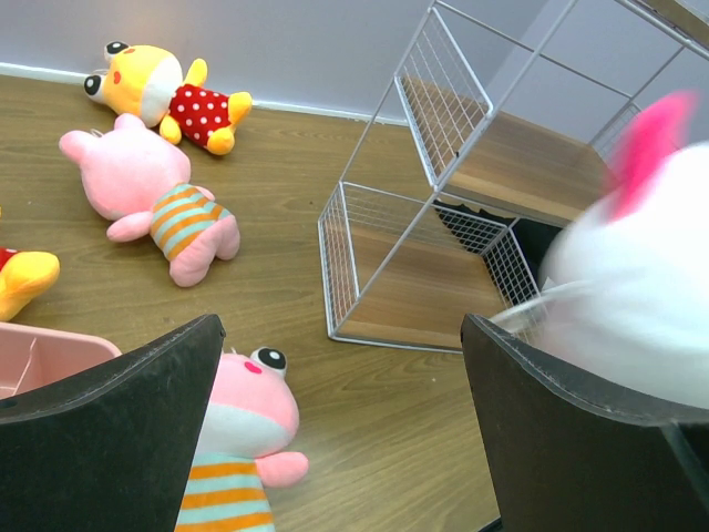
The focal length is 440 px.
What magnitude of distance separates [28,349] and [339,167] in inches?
20.97

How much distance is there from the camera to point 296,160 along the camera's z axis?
70.7 cm

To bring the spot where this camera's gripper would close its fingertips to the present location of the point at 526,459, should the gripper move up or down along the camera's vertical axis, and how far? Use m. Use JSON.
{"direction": "down", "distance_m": 0.023}

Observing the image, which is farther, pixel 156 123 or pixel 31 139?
pixel 156 123

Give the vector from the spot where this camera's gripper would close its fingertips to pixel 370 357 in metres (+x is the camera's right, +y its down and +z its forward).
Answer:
(0.022, 0.086, 0.378)

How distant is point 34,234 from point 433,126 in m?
0.414

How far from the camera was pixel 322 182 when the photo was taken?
69.9cm

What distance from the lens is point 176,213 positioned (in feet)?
1.483

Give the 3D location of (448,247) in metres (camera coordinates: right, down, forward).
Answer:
(0.150, -0.039, 0.718)

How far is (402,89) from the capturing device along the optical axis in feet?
1.498

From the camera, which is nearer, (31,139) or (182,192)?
(182,192)

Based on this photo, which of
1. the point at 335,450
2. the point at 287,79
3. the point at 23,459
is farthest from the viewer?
the point at 287,79

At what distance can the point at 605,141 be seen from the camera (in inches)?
22.62

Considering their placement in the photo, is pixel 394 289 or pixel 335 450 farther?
pixel 394 289

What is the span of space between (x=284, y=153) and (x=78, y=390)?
660 mm

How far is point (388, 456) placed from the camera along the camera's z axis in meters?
0.457

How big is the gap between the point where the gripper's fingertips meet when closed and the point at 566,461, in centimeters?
8.6

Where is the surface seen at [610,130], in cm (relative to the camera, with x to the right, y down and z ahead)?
(33.5, -18.6, 56.7)

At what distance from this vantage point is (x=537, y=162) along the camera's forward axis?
459mm

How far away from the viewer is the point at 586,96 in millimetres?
839

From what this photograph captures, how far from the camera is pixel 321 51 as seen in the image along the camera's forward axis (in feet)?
2.445

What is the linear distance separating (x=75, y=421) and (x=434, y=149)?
34.8 centimetres

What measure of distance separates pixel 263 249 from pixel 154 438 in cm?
46.7

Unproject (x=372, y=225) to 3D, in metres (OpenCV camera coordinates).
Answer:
(0.024, -0.071, 0.673)

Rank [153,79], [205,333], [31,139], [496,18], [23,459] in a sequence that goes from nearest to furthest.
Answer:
1. [23,459]
2. [205,333]
3. [31,139]
4. [153,79]
5. [496,18]

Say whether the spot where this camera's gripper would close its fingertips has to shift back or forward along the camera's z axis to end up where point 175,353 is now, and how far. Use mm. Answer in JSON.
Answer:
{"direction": "back", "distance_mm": 35}

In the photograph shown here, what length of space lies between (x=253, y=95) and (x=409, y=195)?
12.85 inches
